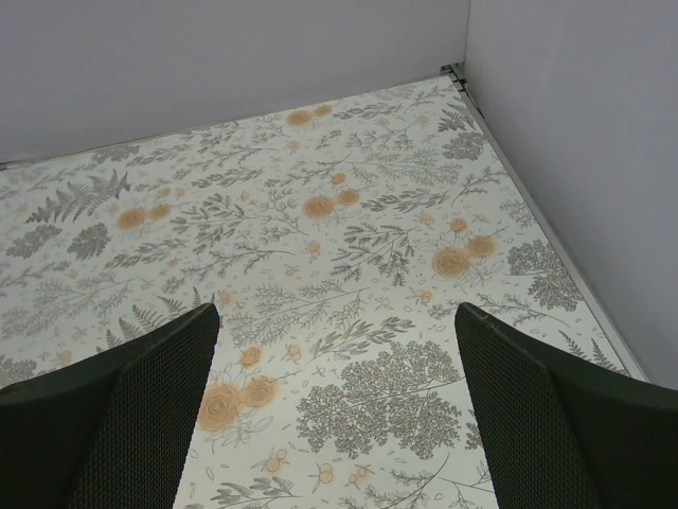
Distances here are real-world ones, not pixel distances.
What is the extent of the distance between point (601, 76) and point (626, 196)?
111mm

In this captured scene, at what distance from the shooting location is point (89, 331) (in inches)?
18.26

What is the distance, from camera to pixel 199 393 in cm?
12.9

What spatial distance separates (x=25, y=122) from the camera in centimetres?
66.9

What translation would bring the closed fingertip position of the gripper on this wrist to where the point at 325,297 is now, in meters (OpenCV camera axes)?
(-0.013, 0.022, 0.300)

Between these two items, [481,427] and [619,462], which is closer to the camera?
[619,462]

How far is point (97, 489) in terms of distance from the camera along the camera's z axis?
3.02 inches

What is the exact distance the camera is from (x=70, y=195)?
61.7 centimetres

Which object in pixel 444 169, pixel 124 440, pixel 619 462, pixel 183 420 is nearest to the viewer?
pixel 619 462

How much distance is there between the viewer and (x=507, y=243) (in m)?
0.46

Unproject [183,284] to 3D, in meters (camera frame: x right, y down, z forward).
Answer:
(-0.182, 0.030, 0.486)

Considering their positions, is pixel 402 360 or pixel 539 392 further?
pixel 402 360

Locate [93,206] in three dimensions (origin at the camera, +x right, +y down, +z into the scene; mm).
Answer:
(-354, -76, 595)

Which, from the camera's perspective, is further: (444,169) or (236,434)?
(444,169)

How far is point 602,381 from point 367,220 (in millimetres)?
434

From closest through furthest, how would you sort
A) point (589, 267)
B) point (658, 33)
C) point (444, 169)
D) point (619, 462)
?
point (619, 462)
point (658, 33)
point (589, 267)
point (444, 169)

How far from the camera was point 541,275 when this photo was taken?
0.43 meters

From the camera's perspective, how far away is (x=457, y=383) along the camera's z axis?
37.5cm

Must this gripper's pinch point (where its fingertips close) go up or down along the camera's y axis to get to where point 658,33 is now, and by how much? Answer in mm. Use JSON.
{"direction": "up", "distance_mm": 188}

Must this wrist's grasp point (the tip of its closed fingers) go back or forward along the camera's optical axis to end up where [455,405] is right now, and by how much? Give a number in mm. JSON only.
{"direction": "forward", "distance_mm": 215}

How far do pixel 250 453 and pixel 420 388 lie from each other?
16.1cm

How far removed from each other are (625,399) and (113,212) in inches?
25.02

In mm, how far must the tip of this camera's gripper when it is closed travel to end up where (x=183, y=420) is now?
60

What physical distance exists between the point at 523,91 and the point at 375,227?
25.2cm

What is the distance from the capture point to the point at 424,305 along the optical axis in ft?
1.40

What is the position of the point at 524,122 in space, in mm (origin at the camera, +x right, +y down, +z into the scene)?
(233, -172, 520)

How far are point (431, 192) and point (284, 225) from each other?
18.8cm
